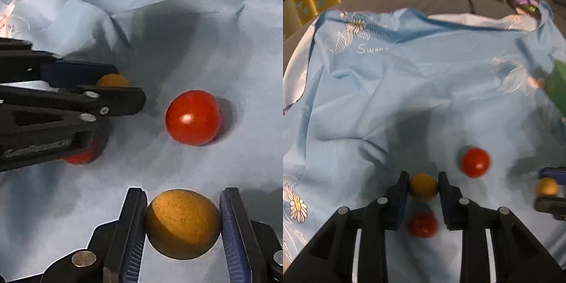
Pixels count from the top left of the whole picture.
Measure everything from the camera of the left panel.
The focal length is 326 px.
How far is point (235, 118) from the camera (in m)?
0.190
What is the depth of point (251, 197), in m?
0.159
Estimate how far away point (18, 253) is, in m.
0.176
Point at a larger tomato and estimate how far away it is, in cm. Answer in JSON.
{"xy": [193, 117], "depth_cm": 17.4}
